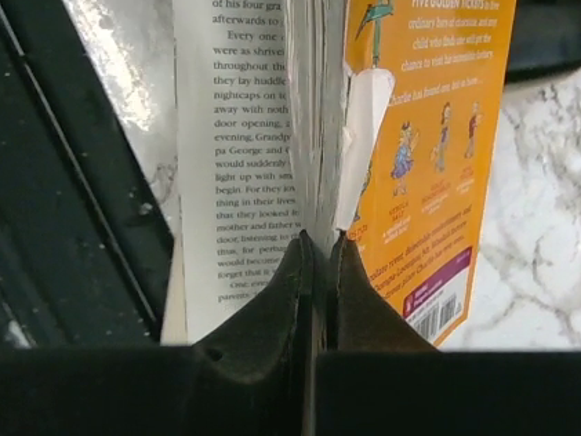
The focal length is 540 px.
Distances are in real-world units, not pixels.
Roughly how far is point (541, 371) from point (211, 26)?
172 millimetres

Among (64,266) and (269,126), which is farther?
(64,266)

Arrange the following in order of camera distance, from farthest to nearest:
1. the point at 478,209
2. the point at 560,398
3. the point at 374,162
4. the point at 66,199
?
the point at 66,199 > the point at 478,209 > the point at 374,162 > the point at 560,398

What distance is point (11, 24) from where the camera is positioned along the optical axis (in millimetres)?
286

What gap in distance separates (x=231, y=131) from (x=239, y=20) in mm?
39

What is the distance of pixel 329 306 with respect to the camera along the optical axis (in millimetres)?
101

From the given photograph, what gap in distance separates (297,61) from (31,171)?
0.23 meters

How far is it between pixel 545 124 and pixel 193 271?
0.718 ft

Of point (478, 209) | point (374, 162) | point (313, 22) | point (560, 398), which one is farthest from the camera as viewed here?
point (478, 209)

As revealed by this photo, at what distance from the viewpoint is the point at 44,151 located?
302mm

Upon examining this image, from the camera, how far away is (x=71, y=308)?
1.049 feet

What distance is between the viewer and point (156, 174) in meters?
0.30

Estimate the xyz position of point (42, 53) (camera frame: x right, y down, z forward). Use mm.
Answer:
(-129, -86, 290)

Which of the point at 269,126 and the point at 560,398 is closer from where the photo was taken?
the point at 560,398

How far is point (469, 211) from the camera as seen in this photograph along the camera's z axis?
0.733 ft

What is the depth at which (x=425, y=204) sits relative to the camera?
0.612 ft

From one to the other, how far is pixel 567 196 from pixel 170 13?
252mm

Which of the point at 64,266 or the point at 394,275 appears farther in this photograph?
the point at 64,266

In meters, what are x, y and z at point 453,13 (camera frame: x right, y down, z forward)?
(0.051, -0.064, 0.162)

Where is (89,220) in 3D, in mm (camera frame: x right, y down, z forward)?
(-110, 0, 311)

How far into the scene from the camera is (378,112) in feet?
0.41

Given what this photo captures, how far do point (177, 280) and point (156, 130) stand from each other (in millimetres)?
84

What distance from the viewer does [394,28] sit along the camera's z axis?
0.453 feet
